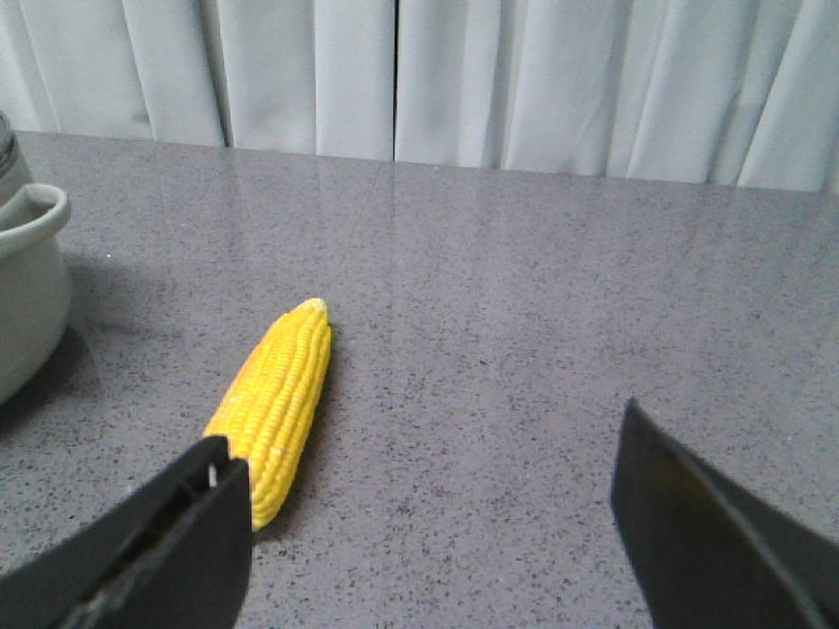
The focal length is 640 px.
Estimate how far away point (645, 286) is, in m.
0.54
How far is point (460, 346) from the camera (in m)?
0.46
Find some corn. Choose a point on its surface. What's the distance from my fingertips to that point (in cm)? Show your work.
Where the fingertips would meet: pixel (432, 476), depth ≈ 11.7 cm
Corn: pixel (264, 416), depth ≈ 33.0 cm
Forward = object depth − fingertip depth = 33.0 − 11.7 = 21.3 cm
Right of the fingertips ≈ -8.0 cm
Down from the fingertips ≈ 2.8 cm
Distance = √(forward² + right² + down²) = √(21.3² + (-8.0)² + 2.8²) = 22.9 cm
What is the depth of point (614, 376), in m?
0.44
